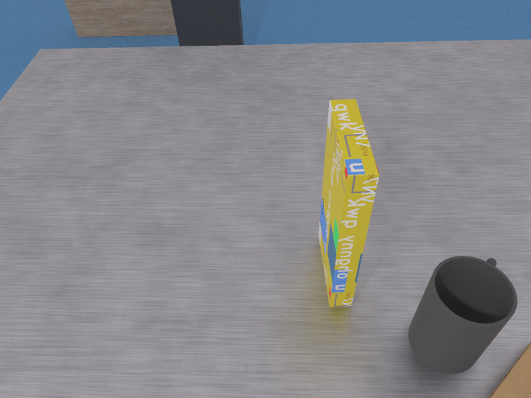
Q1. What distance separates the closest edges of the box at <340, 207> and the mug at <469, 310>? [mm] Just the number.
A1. 69

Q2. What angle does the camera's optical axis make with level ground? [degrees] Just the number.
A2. 47

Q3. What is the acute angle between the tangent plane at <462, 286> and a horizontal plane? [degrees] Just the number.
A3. 90

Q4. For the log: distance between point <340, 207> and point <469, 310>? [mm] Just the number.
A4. 211

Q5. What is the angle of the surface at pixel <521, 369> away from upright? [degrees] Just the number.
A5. 76

